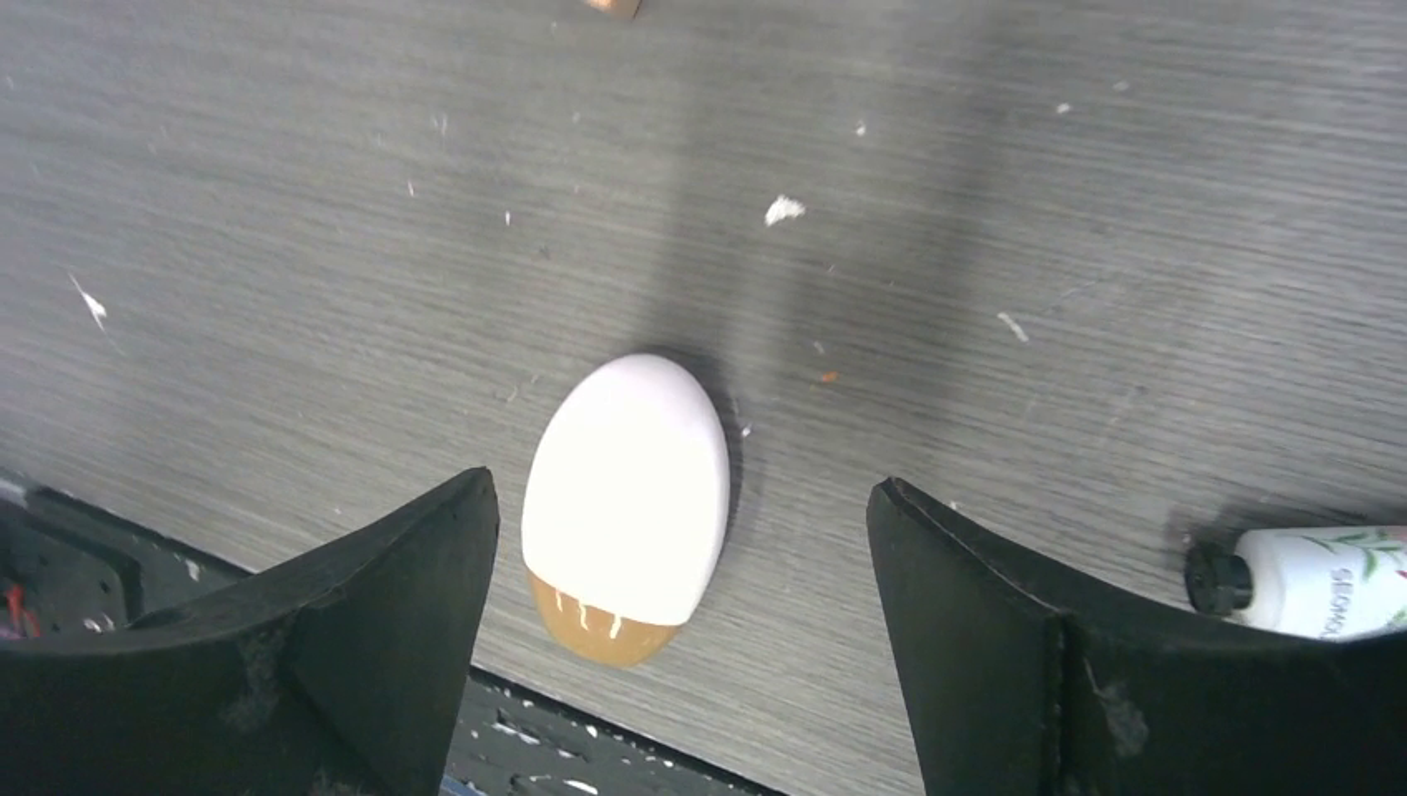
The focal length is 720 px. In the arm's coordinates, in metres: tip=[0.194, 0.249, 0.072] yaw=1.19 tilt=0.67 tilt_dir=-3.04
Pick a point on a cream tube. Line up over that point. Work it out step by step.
Cream tube: pixel (1311, 581)
Going straight down, the gripper lands at: (758, 409)
Gap right in the picture ≈ 0.131 m
Gap up in the picture ≈ -0.021 m
Picture right, in the arm's axes = (cos(yaw), sin(yaw)) = (cos(1.19), sin(1.19)) = (0.372, 0.928)
Picture up, in the arm's axes = (-sin(yaw), cos(yaw)) = (-0.928, 0.372)
Move = gap right · picture right + gap up · picture up = 0.131 · (0.372, 0.928) + (-0.021) · (-0.928, 0.372) = (0.068, 0.114) m
Target = tip + move = (0.194, 0.249) + (0.068, 0.114) = (0.262, 0.363) m
Length of the move = √(0.068² + 0.114²) = 0.133 m
Lined up before the move (within 0.02 m)? 0.133 ≥ 0.02, so no
